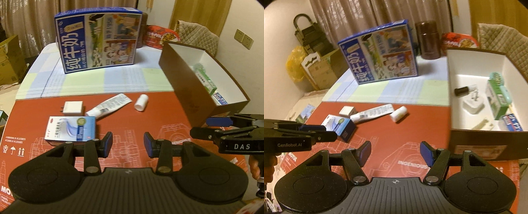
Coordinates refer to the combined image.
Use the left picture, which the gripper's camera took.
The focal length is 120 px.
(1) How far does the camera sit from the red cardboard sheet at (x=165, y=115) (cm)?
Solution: About 35 cm
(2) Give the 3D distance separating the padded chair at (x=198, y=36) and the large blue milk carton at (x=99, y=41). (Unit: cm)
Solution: About 67 cm
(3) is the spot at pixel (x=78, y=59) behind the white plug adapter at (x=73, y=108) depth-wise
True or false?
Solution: True
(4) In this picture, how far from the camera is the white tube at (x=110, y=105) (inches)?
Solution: About 13 in
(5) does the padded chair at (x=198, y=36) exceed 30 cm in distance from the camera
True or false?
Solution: True
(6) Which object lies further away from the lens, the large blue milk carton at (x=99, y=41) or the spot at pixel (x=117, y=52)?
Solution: The spot at pixel (x=117, y=52)
